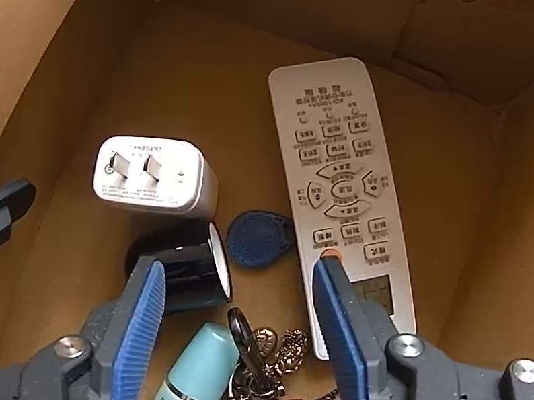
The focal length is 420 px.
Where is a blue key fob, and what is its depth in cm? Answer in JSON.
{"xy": [259, 237], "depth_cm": 18.8}
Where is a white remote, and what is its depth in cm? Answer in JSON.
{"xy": [339, 192], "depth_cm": 17.2}
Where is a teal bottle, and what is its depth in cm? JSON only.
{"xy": [185, 394], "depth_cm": 15.4}
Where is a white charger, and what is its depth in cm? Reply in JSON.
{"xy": [151, 175], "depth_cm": 15.2}
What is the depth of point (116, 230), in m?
0.200
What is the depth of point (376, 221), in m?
0.169
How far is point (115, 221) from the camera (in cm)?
20.1
